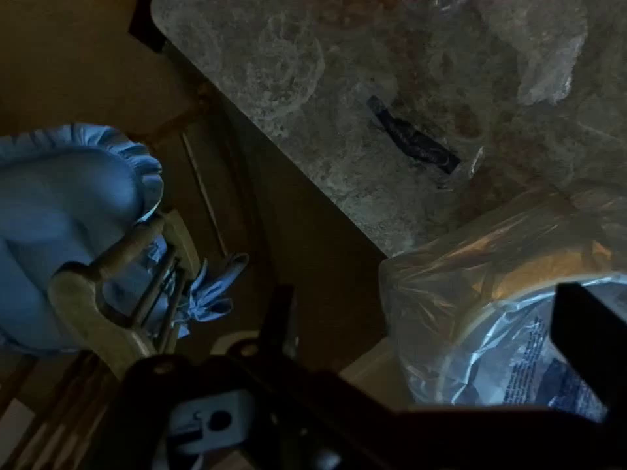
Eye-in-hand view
1. Range to pixel [434, 126], in cm?
About 54.7 centimetres.
2. Distance from camera: which is greater, pixel [592, 99] or pixel [61, 88]?
Pixel [61, 88], by depth.
3. I'd like the distance from the camera to pixel [349, 273]. (Unit: cm)
Depth: 123.5 centimetres.
